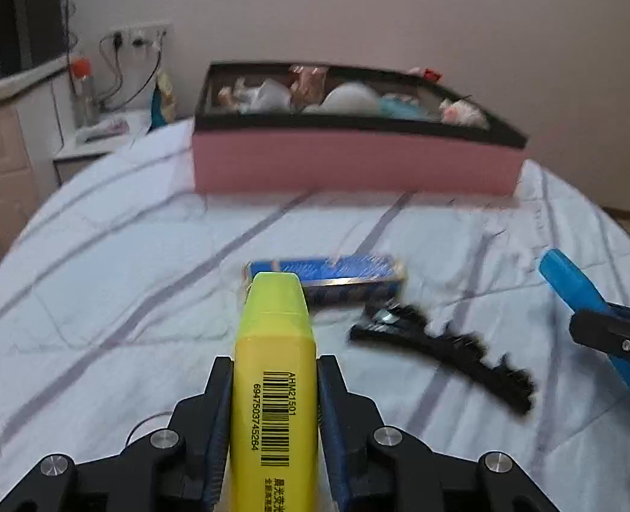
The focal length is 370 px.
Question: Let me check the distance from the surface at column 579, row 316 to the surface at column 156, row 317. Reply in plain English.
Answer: Looks like 21.2cm.

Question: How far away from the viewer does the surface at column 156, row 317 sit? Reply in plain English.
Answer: The camera is 15.6cm from the surface at column 156, row 317.

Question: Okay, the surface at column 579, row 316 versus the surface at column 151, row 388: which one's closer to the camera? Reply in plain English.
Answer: Going with the surface at column 151, row 388.

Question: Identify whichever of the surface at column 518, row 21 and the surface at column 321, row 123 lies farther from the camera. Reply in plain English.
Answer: That would be the surface at column 518, row 21.

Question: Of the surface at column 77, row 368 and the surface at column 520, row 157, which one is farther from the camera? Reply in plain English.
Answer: The surface at column 520, row 157 is more distant.

